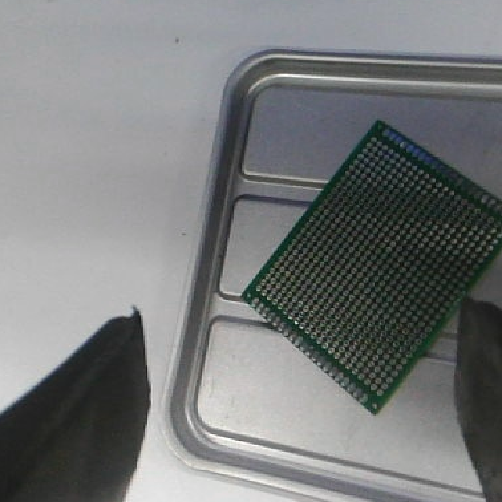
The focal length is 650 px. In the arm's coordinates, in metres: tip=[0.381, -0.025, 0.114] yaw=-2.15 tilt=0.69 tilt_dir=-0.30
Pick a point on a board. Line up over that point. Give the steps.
Board: at (384, 263)
Spot straight below the gripper: (377, 370)
Error right in the image ≈ 0.004 m
Error up in the image ≈ 0.034 m
Image right, in the arm's axes = (cos(yaw), sin(yaw)) = (cos(-2.15), sin(-2.15)) = (-0.547, -0.837)
Image up, in the arm's axes = (-sin(yaw), cos(yaw)) = (0.837, -0.547)
Move = error right × image right + error up × image up = 0.004 × (-0.547, -0.837) + 0.034 × (0.837, -0.547) = (0.026, -0.022) m
New position = tip + move = (0.381, -0.025) + (0.026, -0.022) = (0.407, -0.047) m
Distance to move = √(0.026² + (-0.022)²) = 0.034 m
Lined up before moving (within 0.02 m)? 0.034 ≥ 0.02, so no
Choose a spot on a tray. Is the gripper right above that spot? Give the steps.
Tray: at (264, 88)
Spot straight below the gripper: (377, 370)
Error right in the image ≈ -0.036 m
Error up in the image ≈ 0.104 m
Image right, in the arm's axes = (cos(yaw), sin(yaw)) = (cos(-2.15), sin(-2.15)) = (-0.547, -0.837)
Image up, in the arm's axes = (-sin(yaw), cos(yaw)) = (0.837, -0.547)
Move = error right × image right + error up × image up = -0.036 × (-0.547, -0.837) + 0.104 × (0.837, -0.547) = (0.107, -0.027) m
New position = tip + move = (0.381, -0.025) + (0.107, -0.027) = (0.488, -0.052) m
Distance to move = √(0.107² + (-0.027)²) = 0.110 m
Lined up (within 0.02 m)? 0.110 ≥ 0.02, so no
